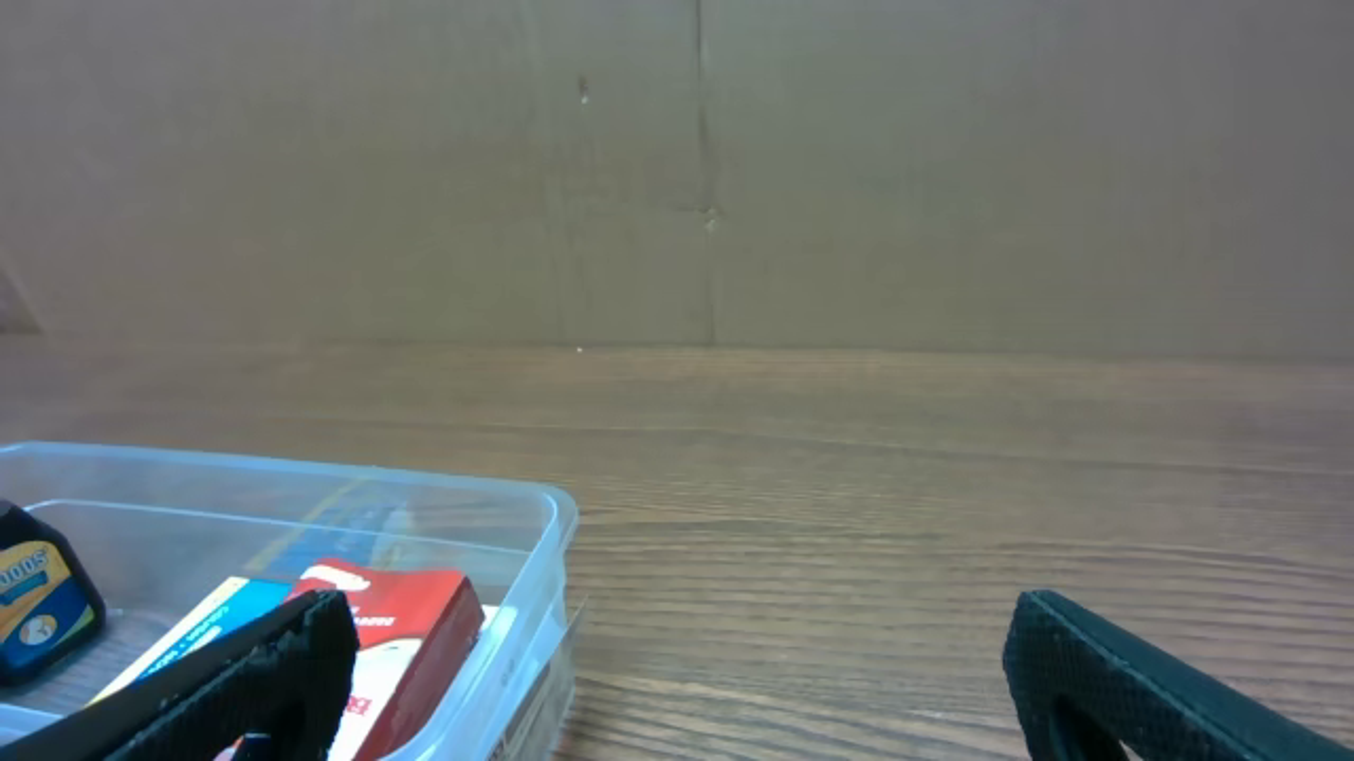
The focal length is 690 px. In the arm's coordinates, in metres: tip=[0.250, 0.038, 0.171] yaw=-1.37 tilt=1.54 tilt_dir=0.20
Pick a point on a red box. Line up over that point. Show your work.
Red box: at (403, 622)
Going straight down, the gripper lands: below the picture
Error right in the picture ~ -0.105 m
Error up in the picture ~ 0.112 m
Picture right, in the arm's axes = (cos(yaw), sin(yaw)) = (cos(-1.37), sin(-1.37)) = (0.199, -0.980)
Picture up, in the arm's axes = (-sin(yaw), cos(yaw)) = (0.980, 0.199)
Move = error right * picture right + error up * picture up = -0.105 * (0.199, -0.980) + 0.112 * (0.980, 0.199) = (0.089, 0.125) m
Target = tip + move = (0.250, 0.038) + (0.089, 0.125) = (0.339, 0.163) m
Distance to move = sqrt(0.089**2 + 0.125**2) = 0.153 m
Lined up to begin with (within 0.02 m)? 0.153 >= 0.02, so no
